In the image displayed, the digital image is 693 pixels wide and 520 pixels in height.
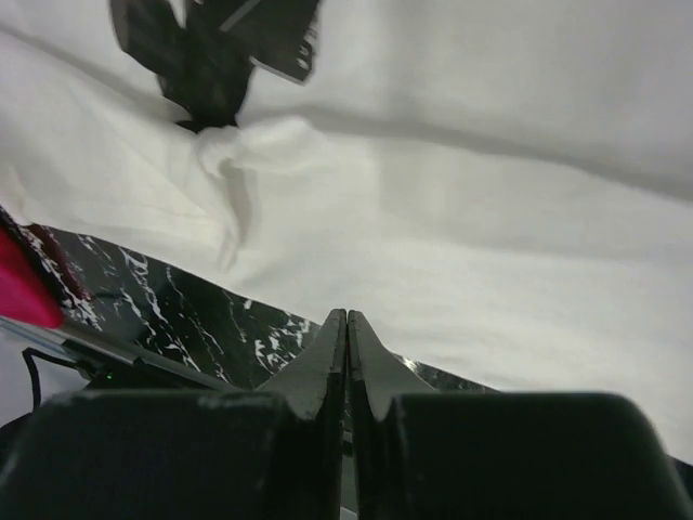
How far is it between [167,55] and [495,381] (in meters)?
0.223

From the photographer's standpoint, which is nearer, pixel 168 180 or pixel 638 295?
pixel 638 295

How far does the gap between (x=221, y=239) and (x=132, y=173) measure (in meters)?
0.062

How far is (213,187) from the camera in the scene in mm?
210

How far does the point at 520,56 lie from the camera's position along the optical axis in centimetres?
13.0

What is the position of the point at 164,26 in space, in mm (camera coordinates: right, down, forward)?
(-79, -100, 177)

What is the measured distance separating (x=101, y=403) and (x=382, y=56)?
5.73 inches

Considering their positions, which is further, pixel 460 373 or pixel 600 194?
pixel 460 373

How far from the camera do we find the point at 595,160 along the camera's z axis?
5.49 inches

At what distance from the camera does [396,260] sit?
7.91 inches

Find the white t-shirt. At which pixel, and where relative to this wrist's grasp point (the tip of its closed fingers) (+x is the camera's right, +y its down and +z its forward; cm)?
(455, 217), offset (4.5, -3.9, 2.6)

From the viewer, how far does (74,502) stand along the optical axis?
29 mm

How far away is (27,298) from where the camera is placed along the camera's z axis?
420 mm

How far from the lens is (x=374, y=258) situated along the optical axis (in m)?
0.206

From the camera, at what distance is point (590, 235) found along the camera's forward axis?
0.156 meters

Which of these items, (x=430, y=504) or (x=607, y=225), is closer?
(x=430, y=504)

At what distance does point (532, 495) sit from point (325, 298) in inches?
8.24

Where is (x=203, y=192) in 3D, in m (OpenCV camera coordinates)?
(-0.074, -0.036, 0.212)
